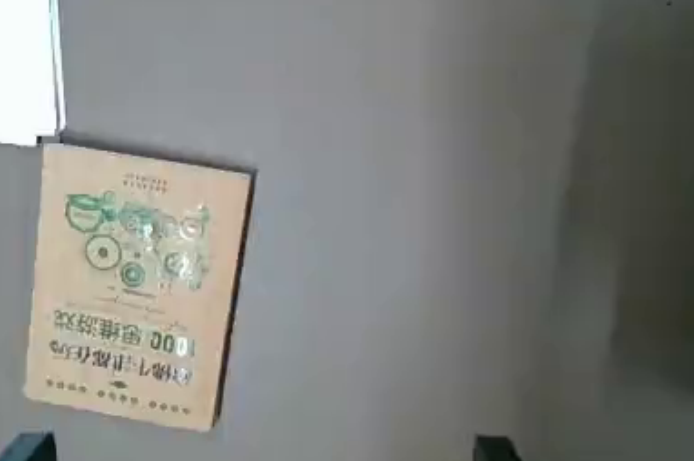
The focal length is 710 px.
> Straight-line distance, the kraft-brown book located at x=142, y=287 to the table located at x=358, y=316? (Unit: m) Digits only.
0.184
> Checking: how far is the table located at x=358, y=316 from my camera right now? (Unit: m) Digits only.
0.603
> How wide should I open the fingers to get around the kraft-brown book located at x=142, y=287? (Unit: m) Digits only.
0.173
